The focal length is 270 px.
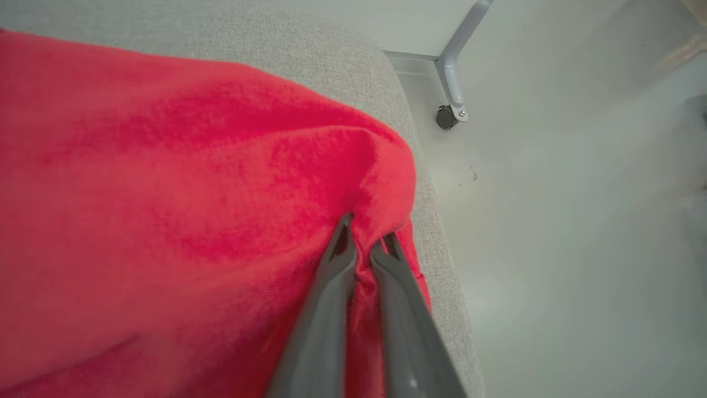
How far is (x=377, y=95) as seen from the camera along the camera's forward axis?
24.8cm

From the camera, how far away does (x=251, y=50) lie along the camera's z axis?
0.221 metres

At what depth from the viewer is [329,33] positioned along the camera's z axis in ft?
0.914

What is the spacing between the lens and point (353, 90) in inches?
9.49

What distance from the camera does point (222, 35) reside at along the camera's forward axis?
0.217 m

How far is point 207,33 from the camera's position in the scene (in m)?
0.212

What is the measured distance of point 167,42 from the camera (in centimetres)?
19.2

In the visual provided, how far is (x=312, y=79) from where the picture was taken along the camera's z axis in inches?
9.03

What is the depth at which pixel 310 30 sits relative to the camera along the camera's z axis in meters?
0.267
